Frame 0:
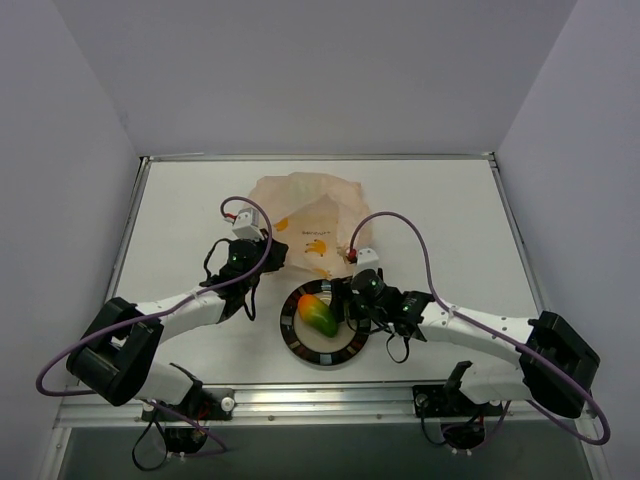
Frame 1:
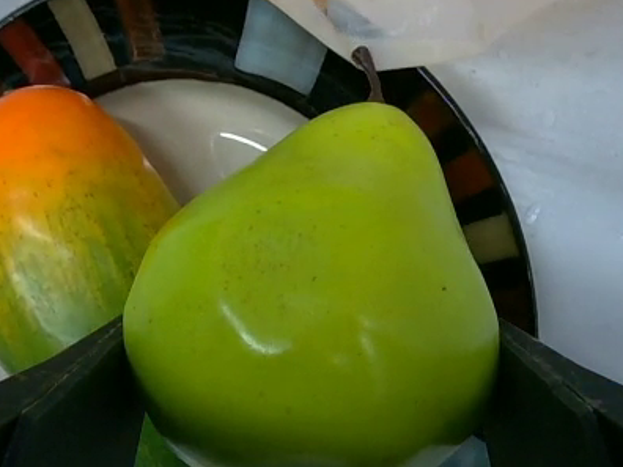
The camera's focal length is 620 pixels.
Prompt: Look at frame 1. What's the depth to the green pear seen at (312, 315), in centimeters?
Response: About 9.9 cm

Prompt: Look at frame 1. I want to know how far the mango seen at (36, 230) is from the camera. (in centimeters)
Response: About 14.9 cm

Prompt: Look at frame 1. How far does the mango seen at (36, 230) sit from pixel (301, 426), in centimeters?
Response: About 8.8 cm

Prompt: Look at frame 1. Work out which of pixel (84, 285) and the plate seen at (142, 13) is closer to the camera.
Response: Pixel (84, 285)

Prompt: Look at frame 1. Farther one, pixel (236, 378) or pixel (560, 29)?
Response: Pixel (560, 29)

